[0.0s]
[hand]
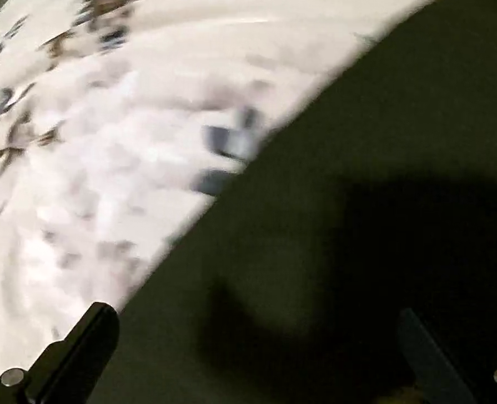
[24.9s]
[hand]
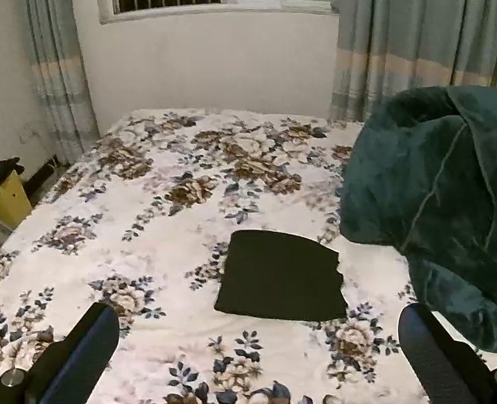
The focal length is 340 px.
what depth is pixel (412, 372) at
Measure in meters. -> ~0.616 m
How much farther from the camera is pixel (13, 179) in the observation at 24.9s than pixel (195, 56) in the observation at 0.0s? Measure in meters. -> 1.288 m
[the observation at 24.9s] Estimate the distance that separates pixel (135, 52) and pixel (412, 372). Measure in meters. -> ~1.916 m
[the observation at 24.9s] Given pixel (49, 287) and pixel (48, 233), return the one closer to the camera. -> pixel (49, 287)
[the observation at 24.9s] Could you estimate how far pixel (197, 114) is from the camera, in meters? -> ~1.550 m
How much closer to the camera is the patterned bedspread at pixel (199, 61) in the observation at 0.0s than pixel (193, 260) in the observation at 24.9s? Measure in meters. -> 0.663 m
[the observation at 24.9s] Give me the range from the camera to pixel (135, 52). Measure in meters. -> ~1.706 m
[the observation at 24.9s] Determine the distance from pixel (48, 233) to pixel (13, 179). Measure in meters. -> ~0.846 m
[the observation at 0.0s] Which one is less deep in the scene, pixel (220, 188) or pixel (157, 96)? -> pixel (220, 188)
